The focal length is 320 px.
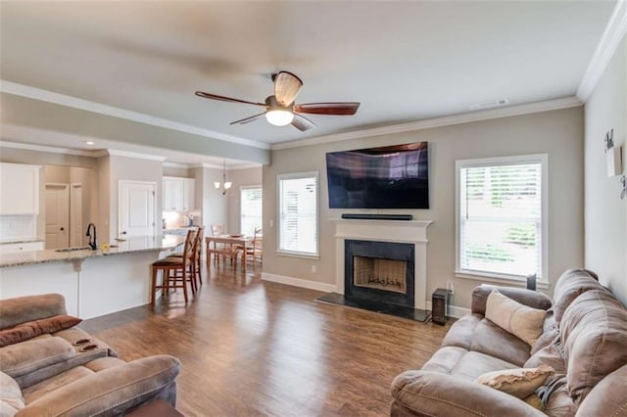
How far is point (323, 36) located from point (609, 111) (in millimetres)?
2222

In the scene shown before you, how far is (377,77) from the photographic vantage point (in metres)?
3.04

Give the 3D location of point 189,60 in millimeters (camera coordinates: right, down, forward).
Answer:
(-1034, -1239, 2668)

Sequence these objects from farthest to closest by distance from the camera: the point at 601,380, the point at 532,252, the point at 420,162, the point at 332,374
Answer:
the point at 420,162 > the point at 532,252 > the point at 332,374 > the point at 601,380

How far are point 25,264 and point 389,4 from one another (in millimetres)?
4238

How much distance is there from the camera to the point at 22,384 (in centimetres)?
172

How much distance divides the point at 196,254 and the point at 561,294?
5.02 metres

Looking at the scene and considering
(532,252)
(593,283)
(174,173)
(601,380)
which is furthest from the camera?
(174,173)

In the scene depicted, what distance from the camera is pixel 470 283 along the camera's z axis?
4.23 m

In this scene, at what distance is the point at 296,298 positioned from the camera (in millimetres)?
5184

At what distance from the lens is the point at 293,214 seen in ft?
20.1

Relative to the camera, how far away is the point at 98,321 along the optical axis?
408cm

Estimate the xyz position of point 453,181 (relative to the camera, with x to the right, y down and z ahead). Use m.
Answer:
(1.90, -0.37, 4.35)

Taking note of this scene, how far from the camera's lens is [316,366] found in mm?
2961

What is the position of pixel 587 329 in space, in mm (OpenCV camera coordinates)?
(1268, 560, 1480)

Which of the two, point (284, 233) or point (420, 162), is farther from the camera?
point (284, 233)

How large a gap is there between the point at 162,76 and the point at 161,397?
2697 mm

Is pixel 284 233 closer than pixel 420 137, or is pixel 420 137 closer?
pixel 420 137

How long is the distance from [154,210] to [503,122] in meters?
6.87

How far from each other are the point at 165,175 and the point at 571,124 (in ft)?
28.3

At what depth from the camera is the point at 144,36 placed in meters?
2.30

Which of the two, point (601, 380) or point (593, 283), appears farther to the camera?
point (593, 283)

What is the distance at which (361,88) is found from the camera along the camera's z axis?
3.32m
